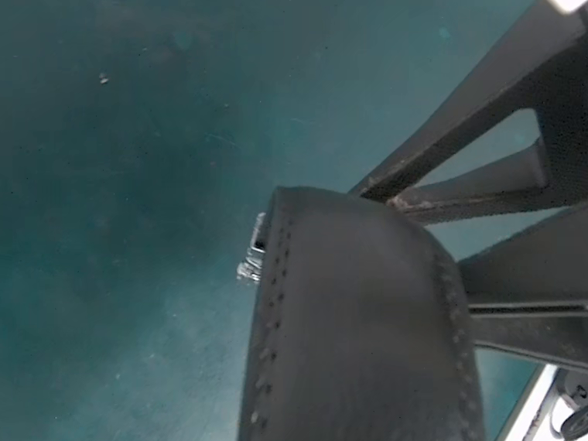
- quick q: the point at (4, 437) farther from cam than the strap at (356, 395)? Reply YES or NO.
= YES
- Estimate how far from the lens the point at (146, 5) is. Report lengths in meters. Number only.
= 0.349
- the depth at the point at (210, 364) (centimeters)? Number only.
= 31.0
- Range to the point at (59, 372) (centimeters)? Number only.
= 28.8
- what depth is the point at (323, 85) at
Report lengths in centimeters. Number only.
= 37.3
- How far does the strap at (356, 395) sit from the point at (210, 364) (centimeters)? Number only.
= 25.1
